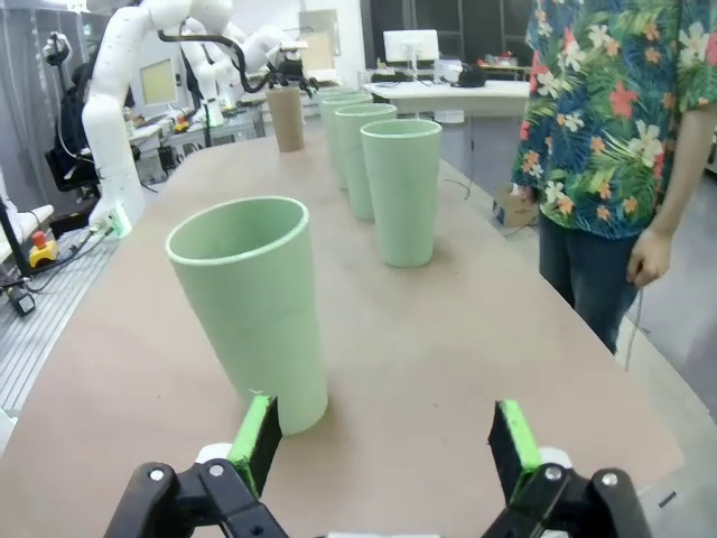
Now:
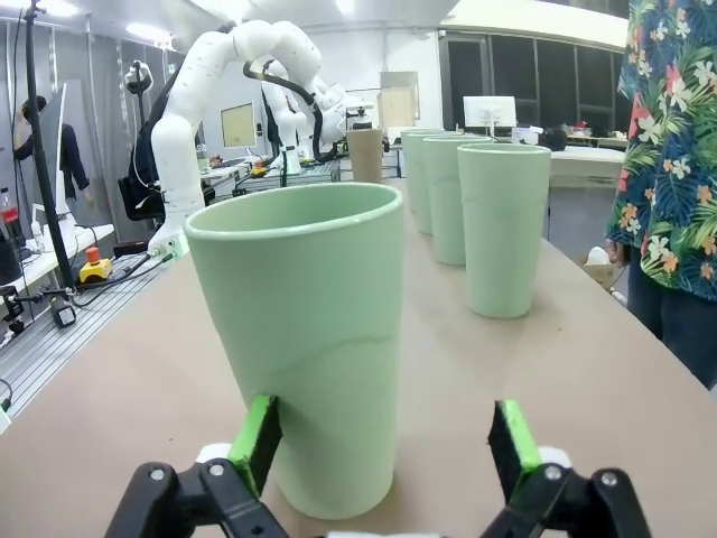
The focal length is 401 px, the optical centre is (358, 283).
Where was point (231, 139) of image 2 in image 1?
[152, 96]
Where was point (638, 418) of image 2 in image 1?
[515, 344]
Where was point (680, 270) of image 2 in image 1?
[577, 212]
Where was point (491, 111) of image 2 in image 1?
[412, 45]
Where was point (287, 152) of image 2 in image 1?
[208, 105]
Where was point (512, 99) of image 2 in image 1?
[434, 32]
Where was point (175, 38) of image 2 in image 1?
[89, 1]
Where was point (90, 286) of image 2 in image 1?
[40, 269]
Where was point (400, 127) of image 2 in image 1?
[319, 70]
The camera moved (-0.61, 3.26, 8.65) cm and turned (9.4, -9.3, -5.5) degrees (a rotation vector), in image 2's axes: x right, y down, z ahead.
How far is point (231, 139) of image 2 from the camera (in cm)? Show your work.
In image 1: (152, 96)
Lens distortion: too large to triangulate
Estimated depth ≈ 341.0 cm
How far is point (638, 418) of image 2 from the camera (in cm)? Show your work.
In image 1: (515, 344)
Lens distortion: too large to triangulate
Estimated depth ≈ 22.7 cm
